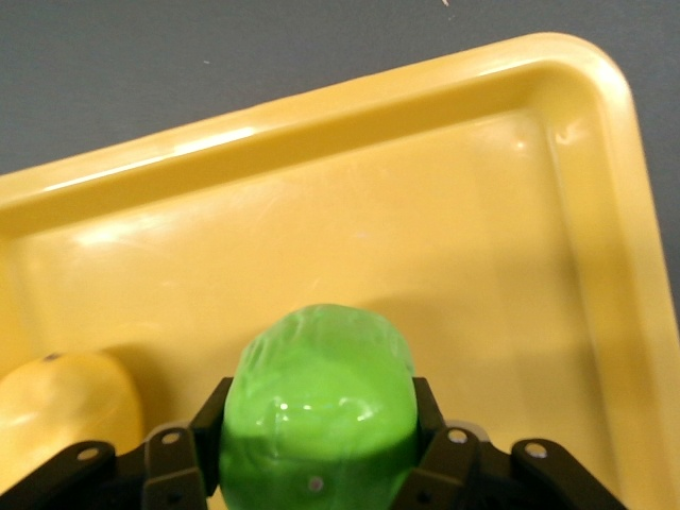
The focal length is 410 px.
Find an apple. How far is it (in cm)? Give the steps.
Location: (317, 409)
Edge pixels: (224, 407), (417, 407)
Span in the image = 417 - 224 = 193 px
Actual span: about 6.1 cm
Distance from the camera = focal length * actual span / span in the image = 410 * 6.1 / 193 = 13.0 cm
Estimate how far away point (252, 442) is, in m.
0.121
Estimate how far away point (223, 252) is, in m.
0.211
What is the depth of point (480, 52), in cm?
17.7
